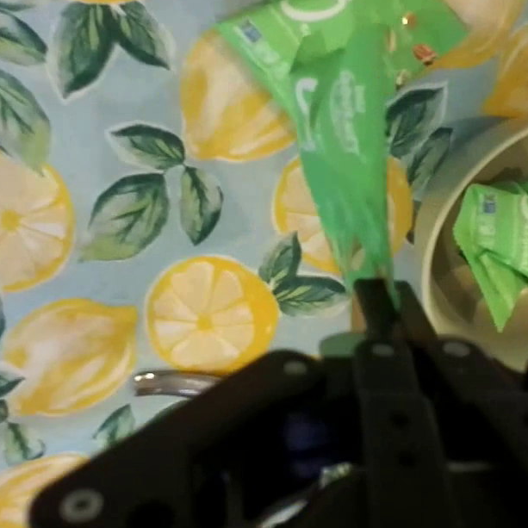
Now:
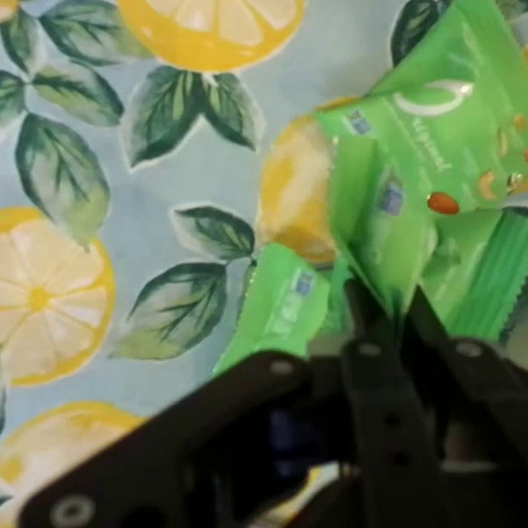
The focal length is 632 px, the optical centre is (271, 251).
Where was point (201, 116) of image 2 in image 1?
[116, 44]
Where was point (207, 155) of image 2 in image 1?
[128, 79]
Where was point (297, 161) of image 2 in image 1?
[210, 74]
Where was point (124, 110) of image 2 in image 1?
[47, 48]
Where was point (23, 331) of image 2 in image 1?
[3, 247]
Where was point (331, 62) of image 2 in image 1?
out of view
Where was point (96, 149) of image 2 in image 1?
[30, 86]
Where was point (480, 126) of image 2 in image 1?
[366, 22]
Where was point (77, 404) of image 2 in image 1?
[61, 301]
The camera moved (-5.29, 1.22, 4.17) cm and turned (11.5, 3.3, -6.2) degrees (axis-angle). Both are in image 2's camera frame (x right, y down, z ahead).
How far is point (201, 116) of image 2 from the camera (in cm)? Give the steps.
Match in image 1: (116, 44)
Lens distortion: small
With the camera's turn undone = (116, 44) rotated by (-11.5, -3.3, 6.2) degrees = (101, 159)
Shift in x = 101 - 201 = -100 px
Pixels from centre = 101 - 271 = -170 px
Depth = (focal length * move right - pixels from centre * move ahead) / shift = (632 * (-5.29) - (-170) * 4.17) / (-100) = (-3343.28 - (-708.9)) / (-100) = -2634.38 / (-100) = 26.3 cm
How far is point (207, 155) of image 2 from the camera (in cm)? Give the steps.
Match in image 1: (128, 79)
Lens distortion: small
With the camera's turn undone = (128, 79) rotated by (-11.5, -3.3, 6.2) degrees = (107, 192)
Shift in x = 107 - 207 = -100 px
Pixels from centre = 107 - 271 = -164 px
Depth = (focal length * move right - pixels from centre * move ahead) / shift = (632 * (-5.29) - (-164) * 4.17) / (-100) = (-3343.28 - (-683.88)) / (-100) = -2659.4 / (-100) = 26.6 cm
